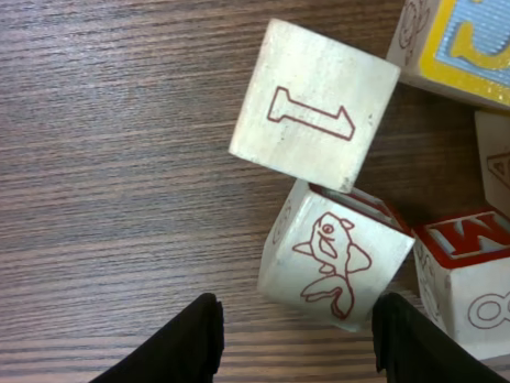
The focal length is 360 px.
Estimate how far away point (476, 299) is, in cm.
9.0
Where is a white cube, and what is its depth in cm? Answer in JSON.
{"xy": [321, 84], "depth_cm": 7.5}
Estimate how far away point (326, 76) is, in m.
0.074
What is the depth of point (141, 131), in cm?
10.7
